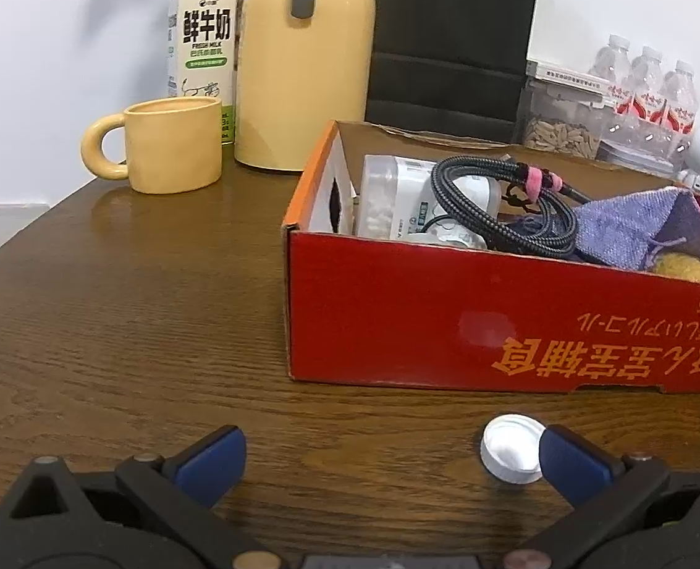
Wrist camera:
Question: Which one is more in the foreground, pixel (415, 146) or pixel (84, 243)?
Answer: pixel (84, 243)

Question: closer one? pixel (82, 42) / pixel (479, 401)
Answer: pixel (479, 401)

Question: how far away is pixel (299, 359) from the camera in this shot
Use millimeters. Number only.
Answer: 190

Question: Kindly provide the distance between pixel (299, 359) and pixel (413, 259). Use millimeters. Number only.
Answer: 66

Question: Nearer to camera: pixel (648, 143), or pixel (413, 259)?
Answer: pixel (413, 259)

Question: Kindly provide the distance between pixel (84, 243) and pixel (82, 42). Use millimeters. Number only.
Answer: 569

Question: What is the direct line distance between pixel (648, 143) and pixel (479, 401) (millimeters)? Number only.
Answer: 611

